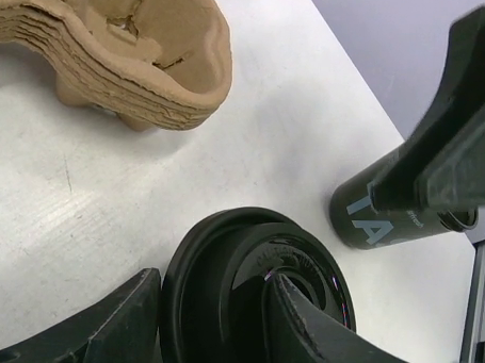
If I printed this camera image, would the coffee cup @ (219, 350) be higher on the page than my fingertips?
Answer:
no
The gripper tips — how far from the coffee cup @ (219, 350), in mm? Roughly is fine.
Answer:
31mm
